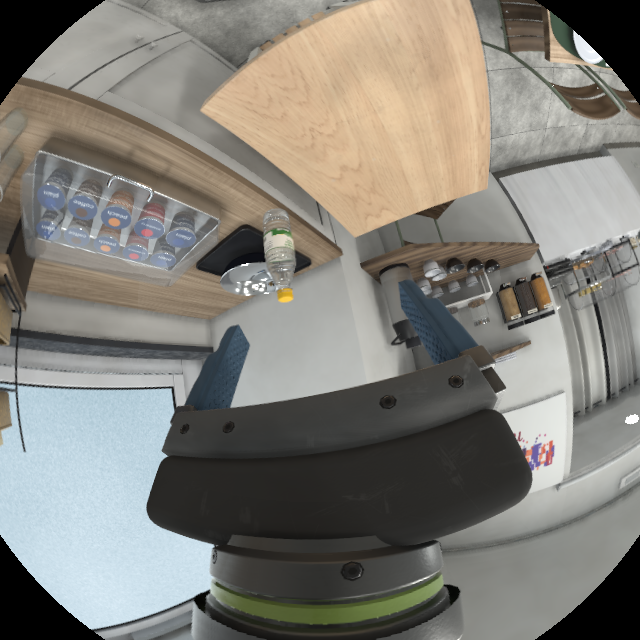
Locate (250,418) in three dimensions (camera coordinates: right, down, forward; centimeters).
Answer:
(-2.2, 3.1, 6.7)

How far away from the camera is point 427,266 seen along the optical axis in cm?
94.8

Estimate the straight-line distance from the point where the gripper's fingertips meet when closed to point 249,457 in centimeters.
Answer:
10.8

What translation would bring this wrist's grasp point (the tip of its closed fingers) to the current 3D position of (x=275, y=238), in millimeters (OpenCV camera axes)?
(-92, -166, 302)

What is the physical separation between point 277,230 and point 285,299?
0.151 metres

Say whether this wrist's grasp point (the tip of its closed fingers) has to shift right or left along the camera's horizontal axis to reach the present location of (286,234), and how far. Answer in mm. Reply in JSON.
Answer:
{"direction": "left", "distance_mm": 70}

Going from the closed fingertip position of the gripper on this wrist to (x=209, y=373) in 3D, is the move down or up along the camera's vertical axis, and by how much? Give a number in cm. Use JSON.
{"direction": "down", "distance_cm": 3.2}

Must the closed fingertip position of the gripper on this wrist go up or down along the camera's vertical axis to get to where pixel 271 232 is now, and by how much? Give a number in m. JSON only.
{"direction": "up", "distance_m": 0.183}

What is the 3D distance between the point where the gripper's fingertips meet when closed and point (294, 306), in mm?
700

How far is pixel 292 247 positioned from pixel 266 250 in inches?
2.18

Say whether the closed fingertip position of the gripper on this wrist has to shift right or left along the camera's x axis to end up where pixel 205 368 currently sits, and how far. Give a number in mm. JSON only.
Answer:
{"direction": "left", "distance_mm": 65}

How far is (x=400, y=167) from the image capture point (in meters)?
0.421

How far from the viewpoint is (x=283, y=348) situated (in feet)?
2.797

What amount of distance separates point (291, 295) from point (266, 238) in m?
0.140

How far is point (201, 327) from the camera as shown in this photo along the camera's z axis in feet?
3.582

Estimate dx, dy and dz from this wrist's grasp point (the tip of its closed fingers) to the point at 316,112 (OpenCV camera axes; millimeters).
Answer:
(-5, -341, 122)

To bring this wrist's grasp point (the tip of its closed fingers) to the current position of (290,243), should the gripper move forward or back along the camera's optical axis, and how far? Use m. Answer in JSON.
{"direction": "forward", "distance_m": 0.315}

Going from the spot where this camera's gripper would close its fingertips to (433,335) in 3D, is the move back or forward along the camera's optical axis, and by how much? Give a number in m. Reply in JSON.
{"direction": "back", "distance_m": 0.057}

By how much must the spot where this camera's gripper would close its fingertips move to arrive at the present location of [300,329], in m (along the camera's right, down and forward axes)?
(-0.068, 0.037, 0.666)

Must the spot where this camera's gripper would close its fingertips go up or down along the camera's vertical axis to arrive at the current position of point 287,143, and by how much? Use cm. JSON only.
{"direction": "up", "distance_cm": 31.7}
